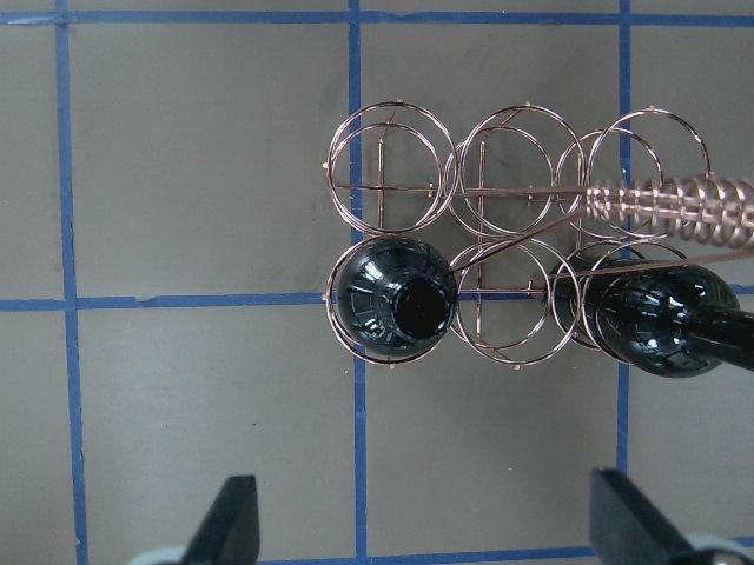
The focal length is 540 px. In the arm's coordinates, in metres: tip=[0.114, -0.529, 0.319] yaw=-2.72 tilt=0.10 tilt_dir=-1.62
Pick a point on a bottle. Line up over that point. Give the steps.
Bottle: at (396, 287)
Where the gripper would land: (378, 349)
Error right in the image ≈ -0.001 m
Error up in the image ≈ 0.056 m
Image right, in the arm's axes = (cos(yaw), sin(yaw)) = (cos(-2.72), sin(-2.72)) = (-0.912, -0.409)
Image up, in the arm's axes = (-sin(yaw), cos(yaw)) = (0.409, -0.912)
Move = error right × image right + error up × image up = -0.001 × (-0.912, -0.409) + 0.056 × (0.409, -0.912) = (0.024, -0.051) m
Goal = tip + move = (0.114, -0.529) + (0.024, -0.051) = (0.138, -0.580) m
Distance to move = √(0.024² + (-0.051)²) = 0.056 m
Lined up before the move (within 0.02 m)? 0.056 ≥ 0.02, so no
